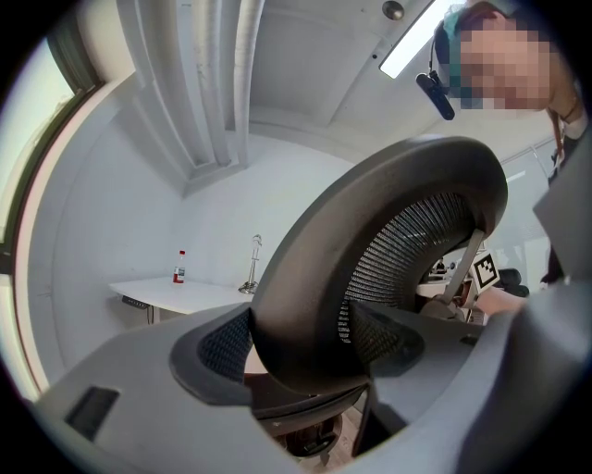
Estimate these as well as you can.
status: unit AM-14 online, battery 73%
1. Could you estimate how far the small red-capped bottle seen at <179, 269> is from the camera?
The small red-capped bottle seen at <179, 269> sits about 26.2 in away.
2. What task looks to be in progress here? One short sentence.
Someone seems to be operating or demonstrating a hand-held gripper near a black office chair.
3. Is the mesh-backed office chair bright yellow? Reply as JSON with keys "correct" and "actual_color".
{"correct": false, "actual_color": "black"}
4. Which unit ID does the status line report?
AM-14
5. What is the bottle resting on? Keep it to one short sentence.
The bottle is on the white table by the wall.
